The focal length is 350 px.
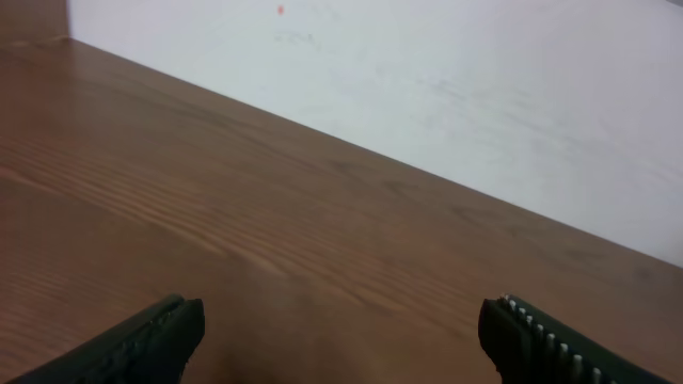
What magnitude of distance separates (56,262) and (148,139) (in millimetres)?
212

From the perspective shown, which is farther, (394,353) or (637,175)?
(637,175)

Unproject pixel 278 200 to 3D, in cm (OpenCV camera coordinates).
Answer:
(-7.9, 0.9, 41.5)

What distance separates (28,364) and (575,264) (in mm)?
629

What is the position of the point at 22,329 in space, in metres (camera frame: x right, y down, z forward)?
(-0.202, 0.086, 0.216)

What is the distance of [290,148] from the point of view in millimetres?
532

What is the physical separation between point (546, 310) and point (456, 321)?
14.2 centimetres

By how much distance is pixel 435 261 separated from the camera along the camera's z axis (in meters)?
0.413

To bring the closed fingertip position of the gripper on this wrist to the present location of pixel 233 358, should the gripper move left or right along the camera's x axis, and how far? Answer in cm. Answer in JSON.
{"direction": "left", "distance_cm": 7.7}

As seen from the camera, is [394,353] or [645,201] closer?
[394,353]

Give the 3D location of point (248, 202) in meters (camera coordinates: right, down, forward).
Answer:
(-0.108, 0.011, 0.393)

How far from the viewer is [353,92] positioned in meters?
0.580

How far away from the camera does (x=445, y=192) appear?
58.5 cm

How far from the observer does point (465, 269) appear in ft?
1.380

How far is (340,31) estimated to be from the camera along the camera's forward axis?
1.768 feet

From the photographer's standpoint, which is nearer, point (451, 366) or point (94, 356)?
point (94, 356)

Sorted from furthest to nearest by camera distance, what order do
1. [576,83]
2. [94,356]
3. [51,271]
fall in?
[576,83]
[51,271]
[94,356]

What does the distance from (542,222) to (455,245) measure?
258 millimetres

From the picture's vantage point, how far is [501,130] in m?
0.575

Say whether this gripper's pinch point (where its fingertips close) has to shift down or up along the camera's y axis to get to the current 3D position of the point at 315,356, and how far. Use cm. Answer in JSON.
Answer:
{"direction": "down", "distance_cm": 9.2}

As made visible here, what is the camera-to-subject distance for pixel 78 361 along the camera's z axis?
6.0 cm

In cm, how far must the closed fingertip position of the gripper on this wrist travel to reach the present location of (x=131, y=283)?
23.9

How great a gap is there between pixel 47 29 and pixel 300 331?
0.656 meters

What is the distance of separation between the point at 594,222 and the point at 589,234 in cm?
2.5

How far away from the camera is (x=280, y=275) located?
31.9 centimetres

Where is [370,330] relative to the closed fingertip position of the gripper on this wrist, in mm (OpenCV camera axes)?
(25, 86, 207)

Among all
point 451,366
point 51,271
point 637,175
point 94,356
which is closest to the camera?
point 94,356
